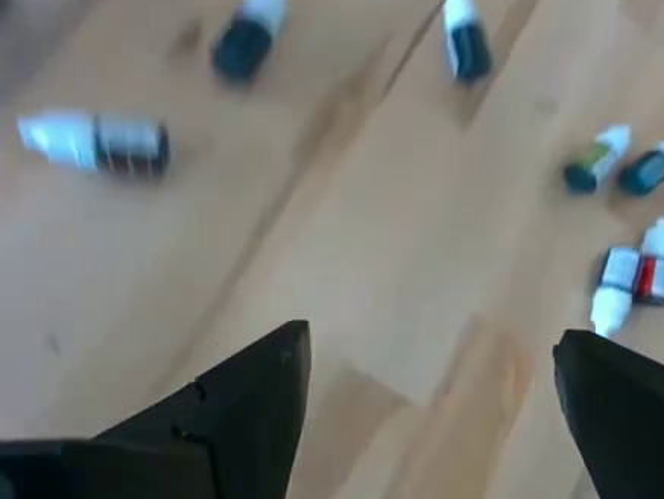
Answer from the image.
The camera is separated from the spot at pixel [565, 496] by 22 cm.
The photo places the spot at pixel [336, 340] at a depth of 21 cm.
The range from the camera to the spot at pixel [491, 11] is 26 cm.
Going straight from the spot at pixel [34, 70] to the spot at pixel [66, 413] covers 13 cm.
The distance between the camera and the spot at pixel [593, 222] comes out to 25 cm.
The range from the camera to the spot at pixel [66, 413] is 19 cm.
The 3D distance between the spot at pixel [336, 340] and the spot at pixel [211, 410] comes to 15 cm.
